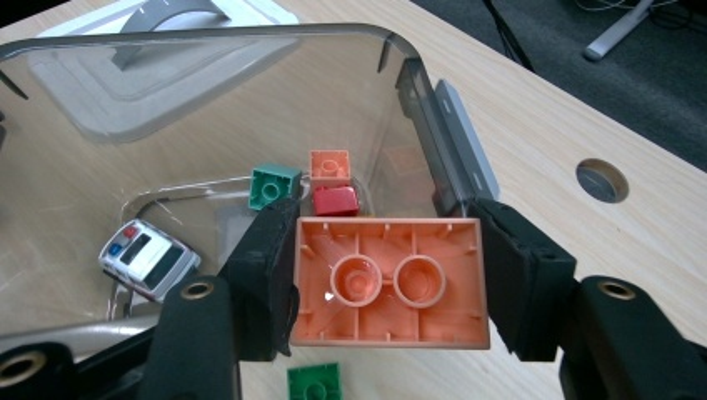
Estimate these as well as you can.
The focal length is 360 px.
Now determine: the point at [554, 149] or the small toy car at pixel [147, 259], which is farther from the camera?
The point at [554, 149]
depth of the point at [232, 197]
[cm]
Approximately 29.4 cm
Checking: how far is the small toy car at pixel [147, 259] from the point at [42, 145], in cm?
Approximately 9.1 cm
Which has the larger distance to the camera, the point at [697, 257] or the point at [322, 77]?
The point at [697, 257]
nearer the camera? the point at [99, 24] or the point at [42, 145]
The point at [42, 145]
Distance between the point at [554, 149] and the point at [697, 257] please
[cm]
Approximately 14.7 cm
